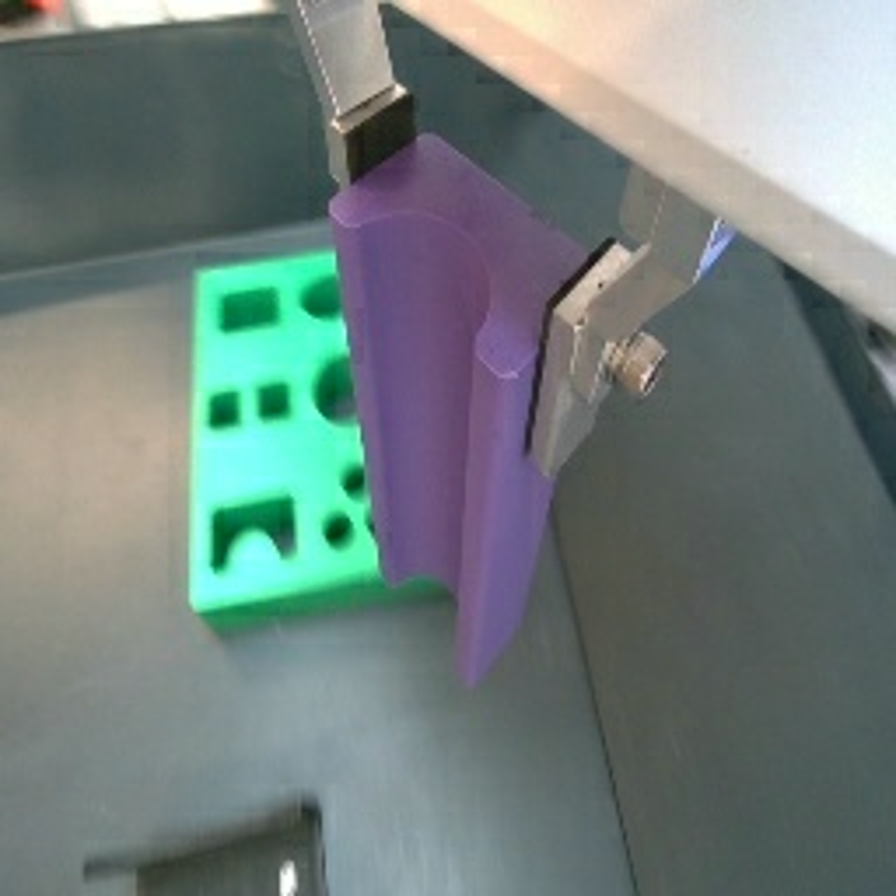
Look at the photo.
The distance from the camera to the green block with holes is 16.5 in.
